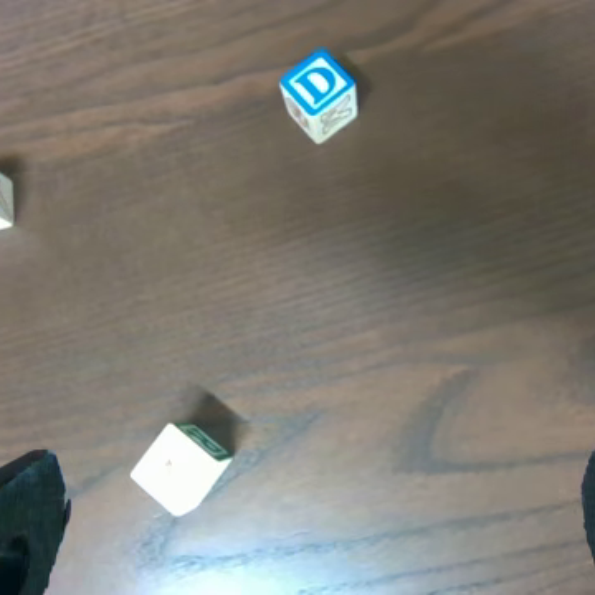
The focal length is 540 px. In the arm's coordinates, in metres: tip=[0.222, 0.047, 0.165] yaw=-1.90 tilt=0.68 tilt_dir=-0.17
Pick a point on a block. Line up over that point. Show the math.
Block: at (318, 88)
Spot straight below the gripper: (361, 452)
Gap right in the picture ≈ -0.019 m
Gap up in the picture ≈ 0.182 m
Picture right, in the arm's axes = (cos(yaw), sin(yaw)) = (cos(-1.90), sin(-1.90)) = (-0.323, -0.946)
Picture up, in the arm's axes = (-sin(yaw), cos(yaw)) = (0.946, -0.323)
Move = gap right · picture right + gap up · picture up = -0.019 · (-0.323, -0.946) + 0.182 · (0.946, -0.323) = (0.178, -0.041) m
Target = tip + move = (0.222, 0.047) + (0.178, -0.041) = (0.400, 0.006) m
Length of the move = √(0.178² + (-0.041)²) = 0.183 m
Lined up to begin with (within 0.02 m)? 0.183 ≥ 0.02, so no
